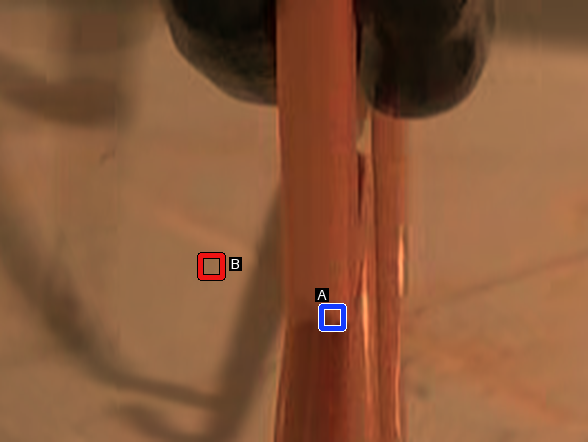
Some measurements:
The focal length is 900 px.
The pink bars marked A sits eight centimetres from the camera.
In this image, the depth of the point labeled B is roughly twenty-one centimetres.
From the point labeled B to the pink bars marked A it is thirteen centimetres.
